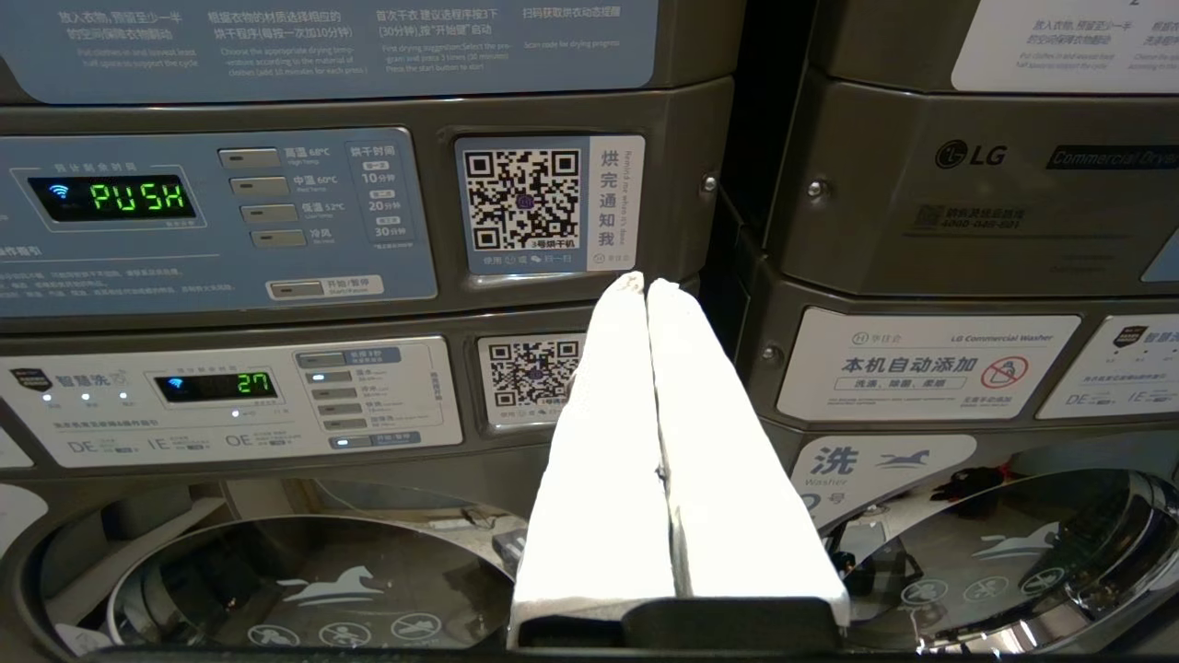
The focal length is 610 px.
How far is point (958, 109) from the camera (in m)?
0.315
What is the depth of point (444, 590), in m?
0.618
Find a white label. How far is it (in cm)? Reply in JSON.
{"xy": [881, 366], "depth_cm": 43.9}
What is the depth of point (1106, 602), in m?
0.762
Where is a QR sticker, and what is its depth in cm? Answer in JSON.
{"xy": [521, 180], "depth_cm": 32.7}
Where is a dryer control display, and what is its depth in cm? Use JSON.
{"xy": [239, 403], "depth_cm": 40.5}
